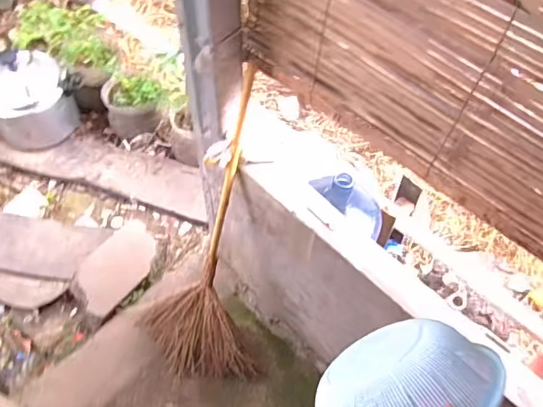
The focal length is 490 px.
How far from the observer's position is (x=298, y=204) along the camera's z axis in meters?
1.062

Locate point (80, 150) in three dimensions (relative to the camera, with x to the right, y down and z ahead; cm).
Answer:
(-81.2, -22.6, 208.8)

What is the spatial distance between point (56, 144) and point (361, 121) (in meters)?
1.563

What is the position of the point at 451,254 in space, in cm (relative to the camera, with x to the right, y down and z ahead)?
(64.8, 18.3, 176.6)

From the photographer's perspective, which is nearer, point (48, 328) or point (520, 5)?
point (520, 5)

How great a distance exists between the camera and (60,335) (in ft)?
5.163

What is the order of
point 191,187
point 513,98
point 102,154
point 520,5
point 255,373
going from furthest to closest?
1. point 102,154
2. point 191,187
3. point 255,373
4. point 513,98
5. point 520,5

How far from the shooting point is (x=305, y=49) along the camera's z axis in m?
0.899

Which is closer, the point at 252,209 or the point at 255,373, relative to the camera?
the point at 252,209

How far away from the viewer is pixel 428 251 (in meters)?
1.742

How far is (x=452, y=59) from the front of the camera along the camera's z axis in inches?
26.90

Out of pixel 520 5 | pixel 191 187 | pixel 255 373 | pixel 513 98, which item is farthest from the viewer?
pixel 191 187

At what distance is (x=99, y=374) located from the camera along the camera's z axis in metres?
1.455

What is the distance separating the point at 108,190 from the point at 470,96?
155.8 cm

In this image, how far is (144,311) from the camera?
1493 millimetres

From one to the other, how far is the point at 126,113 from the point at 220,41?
1266mm

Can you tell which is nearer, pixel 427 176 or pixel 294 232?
pixel 427 176

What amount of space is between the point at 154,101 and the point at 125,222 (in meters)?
0.517

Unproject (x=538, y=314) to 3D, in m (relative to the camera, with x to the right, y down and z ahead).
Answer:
(0.877, 0.363, 1.612)

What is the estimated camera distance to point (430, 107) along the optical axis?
761 millimetres

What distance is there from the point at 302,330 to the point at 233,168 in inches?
24.39

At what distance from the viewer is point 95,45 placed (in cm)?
208.3

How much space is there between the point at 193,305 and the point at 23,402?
1.936 ft
